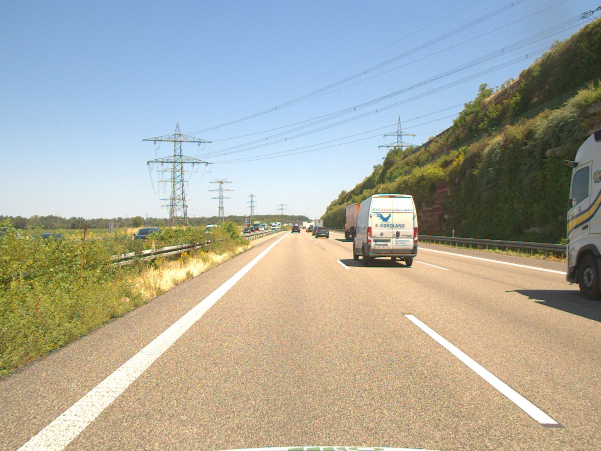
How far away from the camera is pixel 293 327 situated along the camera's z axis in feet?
30.0

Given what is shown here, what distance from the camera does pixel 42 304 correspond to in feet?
25.6

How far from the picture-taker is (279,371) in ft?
20.7

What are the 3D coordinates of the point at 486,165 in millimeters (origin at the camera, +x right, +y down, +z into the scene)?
(16350, -5019, 53146)

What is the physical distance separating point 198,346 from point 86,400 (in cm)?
245

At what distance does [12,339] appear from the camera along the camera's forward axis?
265 inches

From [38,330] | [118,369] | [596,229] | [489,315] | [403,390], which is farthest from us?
[596,229]

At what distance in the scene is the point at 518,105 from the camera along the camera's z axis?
61244 mm

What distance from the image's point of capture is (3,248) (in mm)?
8651

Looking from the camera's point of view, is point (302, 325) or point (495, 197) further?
point (495, 197)

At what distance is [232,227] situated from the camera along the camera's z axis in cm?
4208

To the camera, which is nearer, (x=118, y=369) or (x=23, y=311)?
(x=118, y=369)

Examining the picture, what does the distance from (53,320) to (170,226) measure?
1558cm

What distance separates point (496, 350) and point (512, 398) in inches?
84.6

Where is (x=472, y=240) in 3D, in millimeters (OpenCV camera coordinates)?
(12686, 1082, 44699)

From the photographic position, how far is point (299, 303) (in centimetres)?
1193

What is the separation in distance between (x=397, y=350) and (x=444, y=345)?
734mm

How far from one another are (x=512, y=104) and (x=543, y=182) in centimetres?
2517

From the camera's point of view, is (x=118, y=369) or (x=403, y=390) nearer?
(x=403, y=390)

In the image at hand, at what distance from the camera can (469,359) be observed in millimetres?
6980

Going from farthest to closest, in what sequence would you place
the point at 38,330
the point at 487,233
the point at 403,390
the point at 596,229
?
the point at 487,233, the point at 596,229, the point at 38,330, the point at 403,390

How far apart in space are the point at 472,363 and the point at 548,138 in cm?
3669

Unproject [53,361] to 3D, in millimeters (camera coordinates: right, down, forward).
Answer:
(-2711, 1423, 6680)
